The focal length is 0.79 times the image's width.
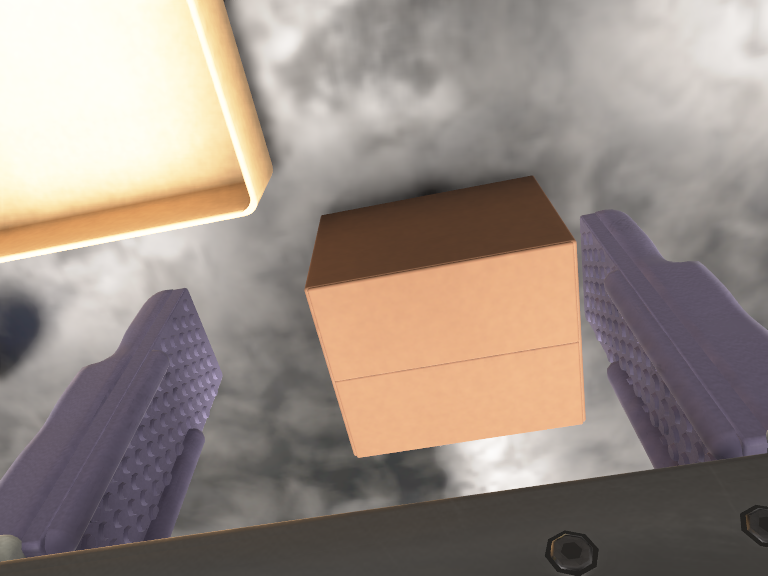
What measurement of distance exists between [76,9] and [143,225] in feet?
0.40

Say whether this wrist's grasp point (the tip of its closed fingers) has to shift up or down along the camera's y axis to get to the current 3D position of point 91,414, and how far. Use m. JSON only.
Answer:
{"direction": "down", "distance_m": 0.020}

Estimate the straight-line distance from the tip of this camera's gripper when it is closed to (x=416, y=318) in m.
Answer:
0.17

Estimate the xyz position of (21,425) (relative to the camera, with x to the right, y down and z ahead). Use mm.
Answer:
(-290, 110, 492)

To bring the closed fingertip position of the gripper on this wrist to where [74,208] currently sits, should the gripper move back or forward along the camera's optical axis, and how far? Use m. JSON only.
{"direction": "forward", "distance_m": 0.242}

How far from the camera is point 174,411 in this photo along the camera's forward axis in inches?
5.19

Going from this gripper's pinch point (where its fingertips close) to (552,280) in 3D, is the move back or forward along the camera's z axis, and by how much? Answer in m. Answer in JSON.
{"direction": "forward", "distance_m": 0.159}

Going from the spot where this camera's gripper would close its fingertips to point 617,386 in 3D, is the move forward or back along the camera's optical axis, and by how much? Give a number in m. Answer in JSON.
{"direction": "back", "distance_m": 0.029}

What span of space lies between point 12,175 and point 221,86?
173mm

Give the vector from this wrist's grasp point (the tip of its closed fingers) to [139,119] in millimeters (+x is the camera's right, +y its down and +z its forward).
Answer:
(-148, -104, 215)

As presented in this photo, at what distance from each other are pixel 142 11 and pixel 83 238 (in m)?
0.13

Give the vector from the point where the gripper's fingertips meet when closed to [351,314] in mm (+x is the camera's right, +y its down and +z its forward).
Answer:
(-18, 11, 169)

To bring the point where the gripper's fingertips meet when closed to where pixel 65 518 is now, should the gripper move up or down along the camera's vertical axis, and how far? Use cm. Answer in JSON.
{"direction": "down", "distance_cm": 3.1}

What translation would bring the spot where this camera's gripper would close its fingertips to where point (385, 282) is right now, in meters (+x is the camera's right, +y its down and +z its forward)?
(0.000, -0.006, 0.160)

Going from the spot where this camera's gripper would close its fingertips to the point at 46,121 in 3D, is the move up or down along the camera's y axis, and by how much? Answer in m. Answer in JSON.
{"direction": "up", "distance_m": 0.103}

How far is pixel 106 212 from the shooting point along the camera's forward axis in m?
0.39

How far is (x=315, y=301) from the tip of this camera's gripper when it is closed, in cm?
16.9

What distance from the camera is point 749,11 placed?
345 millimetres

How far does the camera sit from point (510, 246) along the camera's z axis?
1.025ft

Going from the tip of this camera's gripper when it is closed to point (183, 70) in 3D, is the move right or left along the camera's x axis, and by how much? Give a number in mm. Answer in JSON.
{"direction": "left", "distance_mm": 117}
